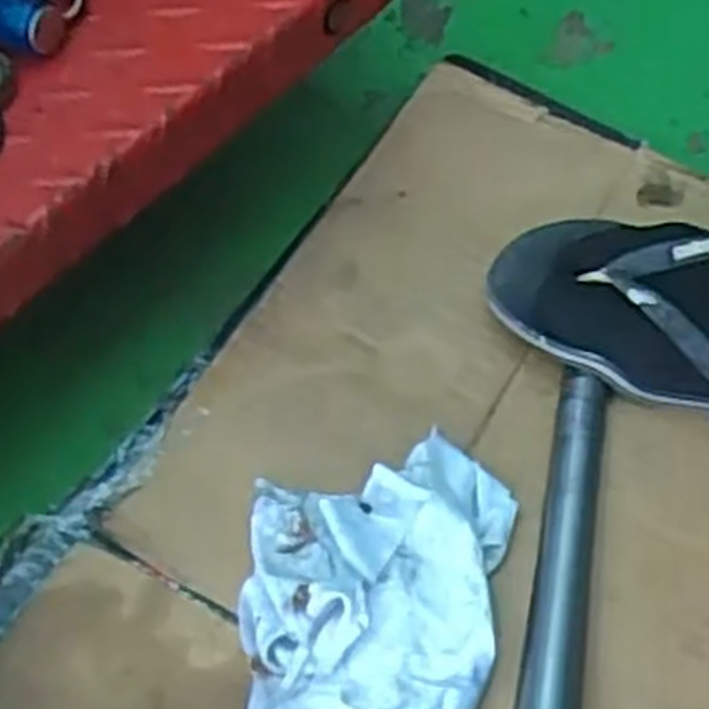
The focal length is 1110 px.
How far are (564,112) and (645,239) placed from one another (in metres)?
0.130

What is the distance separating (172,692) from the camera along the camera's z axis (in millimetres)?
516

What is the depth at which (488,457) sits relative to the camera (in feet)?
1.870

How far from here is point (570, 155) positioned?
2.164ft

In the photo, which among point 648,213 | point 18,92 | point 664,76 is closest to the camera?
point 18,92

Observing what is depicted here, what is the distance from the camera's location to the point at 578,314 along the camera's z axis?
0.564m

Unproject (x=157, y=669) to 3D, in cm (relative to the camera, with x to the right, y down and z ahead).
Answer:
(-9.1, 14.7, 52.0)

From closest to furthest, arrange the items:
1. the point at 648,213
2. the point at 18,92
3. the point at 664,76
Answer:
the point at 18,92 → the point at 648,213 → the point at 664,76

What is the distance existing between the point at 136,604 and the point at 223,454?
0.086 metres

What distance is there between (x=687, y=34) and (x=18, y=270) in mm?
462

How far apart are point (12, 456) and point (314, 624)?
0.633ft

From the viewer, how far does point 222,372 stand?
58.7cm

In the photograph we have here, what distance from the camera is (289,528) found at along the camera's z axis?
20.53 inches

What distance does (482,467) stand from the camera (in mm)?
553

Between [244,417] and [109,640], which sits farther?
[244,417]

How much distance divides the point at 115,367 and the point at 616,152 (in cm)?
31.6

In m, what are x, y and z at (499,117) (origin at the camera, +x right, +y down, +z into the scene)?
(0.088, -0.143, 0.672)

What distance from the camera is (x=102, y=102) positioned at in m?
0.508

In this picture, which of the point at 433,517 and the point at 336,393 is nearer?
the point at 433,517

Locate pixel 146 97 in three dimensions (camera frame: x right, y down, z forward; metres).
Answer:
(-0.093, -0.115, 0.509)

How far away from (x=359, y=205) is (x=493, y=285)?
106 mm

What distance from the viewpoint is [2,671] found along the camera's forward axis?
20.34 inches

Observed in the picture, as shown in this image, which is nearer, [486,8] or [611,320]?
[611,320]
